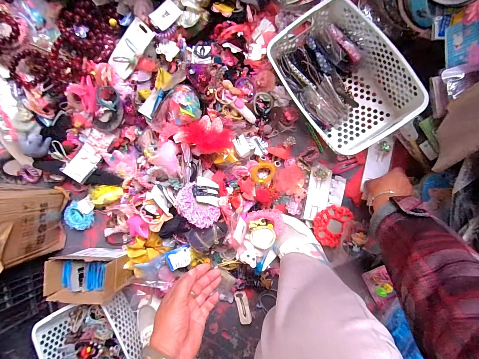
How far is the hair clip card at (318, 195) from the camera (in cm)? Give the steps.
Edges: (321, 163), (311, 221)
Actual size ≈ 13.4 cm
Size in pixels = √((321 − 311)² + (221 − 163)²) = 59 px
Focal length ≈ 250 px
Depth = focal length × actual size ÷ size in pixels = 250 × 13.4 ÷ 59 = 56.8 cm
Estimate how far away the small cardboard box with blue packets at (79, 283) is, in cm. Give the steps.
Edges: (43, 276), (133, 276)
Actual size ≈ 20.8 cm
Size in pixels = 133 − 43 = 90 px
Depth = focal length × actual size ÷ size in pixels = 250 × 20.8 ÷ 90 = 57.8 cm
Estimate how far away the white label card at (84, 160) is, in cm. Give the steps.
Edges: (95, 150), (70, 178)
Actual size ≈ 9.2 cm
Size in pixels = √((95 − 70)² + (178 − 150)²) = 38 px
Depth = focal length × actual size ÷ size in pixels = 250 × 9.2 ÷ 38 = 60.5 cm
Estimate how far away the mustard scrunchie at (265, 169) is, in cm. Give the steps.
Edges: (250, 171), (275, 171)
Actual size ≈ 5.8 cm
Size in pixels = 275 − 250 = 25 px
Depth = focal length × actual size ÷ size in pixels = 250 × 5.8 ÷ 25 = 58.0 cm
